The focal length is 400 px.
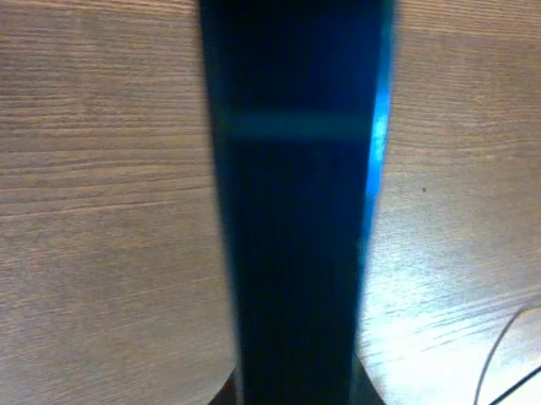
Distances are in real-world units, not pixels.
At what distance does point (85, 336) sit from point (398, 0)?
0.298 metres

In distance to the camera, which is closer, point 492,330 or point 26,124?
point 26,124

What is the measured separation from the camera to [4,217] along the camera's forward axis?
0.218 m

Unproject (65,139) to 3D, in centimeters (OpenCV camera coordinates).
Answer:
(-10.6, -3.3, 22.0)

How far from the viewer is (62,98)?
21.6 centimetres

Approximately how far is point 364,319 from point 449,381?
0.136 m

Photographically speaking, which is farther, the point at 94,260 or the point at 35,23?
the point at 94,260

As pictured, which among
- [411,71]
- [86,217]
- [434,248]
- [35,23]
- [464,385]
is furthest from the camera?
[464,385]

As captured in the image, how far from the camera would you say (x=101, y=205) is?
233 millimetres

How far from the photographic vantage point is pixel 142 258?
246mm

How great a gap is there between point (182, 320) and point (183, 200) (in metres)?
0.078

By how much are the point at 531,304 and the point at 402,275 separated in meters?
0.192

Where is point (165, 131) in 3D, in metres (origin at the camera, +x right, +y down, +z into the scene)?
(-0.060, -0.041, 0.237)

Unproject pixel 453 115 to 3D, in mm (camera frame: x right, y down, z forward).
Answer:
(149, -71, 310)

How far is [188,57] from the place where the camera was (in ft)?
0.765

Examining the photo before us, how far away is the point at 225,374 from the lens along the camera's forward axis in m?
0.281

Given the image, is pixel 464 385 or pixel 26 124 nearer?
pixel 26 124

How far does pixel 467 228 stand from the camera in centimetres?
34.1

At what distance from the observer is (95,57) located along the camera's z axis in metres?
0.217

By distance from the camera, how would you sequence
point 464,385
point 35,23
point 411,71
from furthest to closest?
point 464,385 > point 411,71 > point 35,23

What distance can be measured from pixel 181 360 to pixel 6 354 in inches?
3.71

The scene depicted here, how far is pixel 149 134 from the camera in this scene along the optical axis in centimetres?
23.4

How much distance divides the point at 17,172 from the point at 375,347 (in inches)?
10.96
